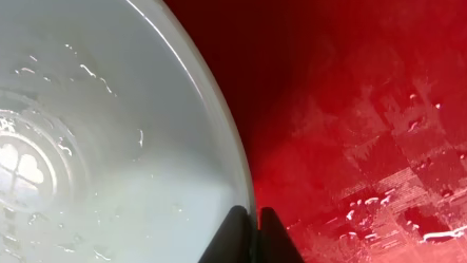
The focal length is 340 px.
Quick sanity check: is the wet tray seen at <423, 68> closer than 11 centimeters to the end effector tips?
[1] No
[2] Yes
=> [2] Yes
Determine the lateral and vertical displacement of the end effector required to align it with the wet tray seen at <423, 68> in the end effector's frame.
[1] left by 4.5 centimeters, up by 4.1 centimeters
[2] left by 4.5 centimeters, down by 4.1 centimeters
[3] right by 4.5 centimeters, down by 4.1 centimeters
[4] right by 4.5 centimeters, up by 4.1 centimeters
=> [4] right by 4.5 centimeters, up by 4.1 centimeters
